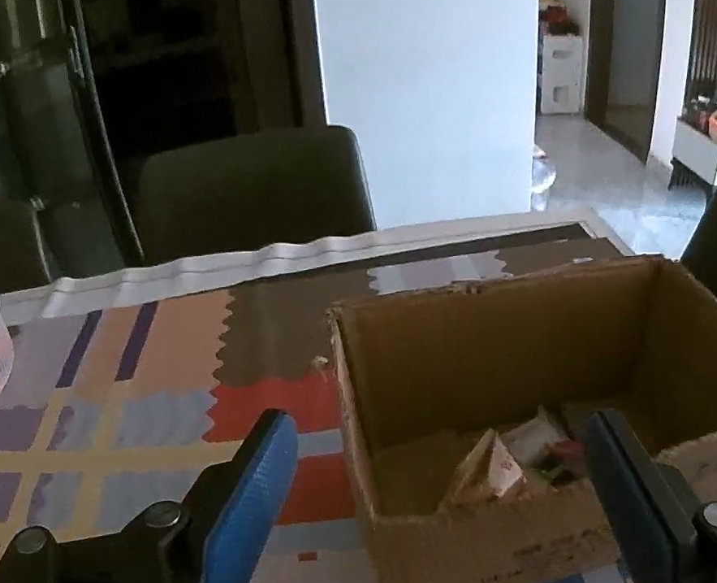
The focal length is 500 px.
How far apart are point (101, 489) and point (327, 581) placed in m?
0.22

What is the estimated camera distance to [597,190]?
2.29 meters

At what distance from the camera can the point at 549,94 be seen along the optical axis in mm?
3217

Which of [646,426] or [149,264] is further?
[149,264]

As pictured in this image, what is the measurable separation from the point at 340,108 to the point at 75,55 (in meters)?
0.87

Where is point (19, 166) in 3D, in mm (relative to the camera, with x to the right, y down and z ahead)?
(-1245, -433, 1462)

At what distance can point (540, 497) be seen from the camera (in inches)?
7.08

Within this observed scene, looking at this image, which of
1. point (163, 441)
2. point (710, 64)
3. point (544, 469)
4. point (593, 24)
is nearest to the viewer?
point (544, 469)

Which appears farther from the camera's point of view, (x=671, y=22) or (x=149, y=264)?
(x=671, y=22)

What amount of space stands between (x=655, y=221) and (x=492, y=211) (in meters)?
1.07

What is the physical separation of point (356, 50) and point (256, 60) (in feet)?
1.18

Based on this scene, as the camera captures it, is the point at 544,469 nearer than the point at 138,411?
Yes

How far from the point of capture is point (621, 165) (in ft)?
8.30

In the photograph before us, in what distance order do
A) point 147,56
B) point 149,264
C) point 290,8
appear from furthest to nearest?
point 147,56, point 290,8, point 149,264

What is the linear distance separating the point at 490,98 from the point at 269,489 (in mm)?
1391

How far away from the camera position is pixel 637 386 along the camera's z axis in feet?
1.17

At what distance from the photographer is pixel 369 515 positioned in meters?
0.19

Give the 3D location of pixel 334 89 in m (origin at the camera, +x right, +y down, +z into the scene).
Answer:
(-0.079, -0.541, 1.271)

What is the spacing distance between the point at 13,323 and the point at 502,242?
709mm

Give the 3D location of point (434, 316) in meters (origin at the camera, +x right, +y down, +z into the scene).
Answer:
(0.047, 0.016, 0.304)

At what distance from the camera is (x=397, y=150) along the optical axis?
4.540ft

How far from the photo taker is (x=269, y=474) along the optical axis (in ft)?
0.34

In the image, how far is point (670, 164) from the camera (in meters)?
2.22
